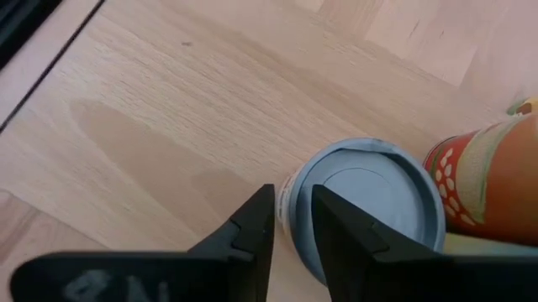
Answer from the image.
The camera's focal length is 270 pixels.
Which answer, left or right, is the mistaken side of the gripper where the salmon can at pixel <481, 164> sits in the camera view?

Left.

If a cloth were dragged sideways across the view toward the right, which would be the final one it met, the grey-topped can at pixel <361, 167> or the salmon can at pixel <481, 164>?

The salmon can.

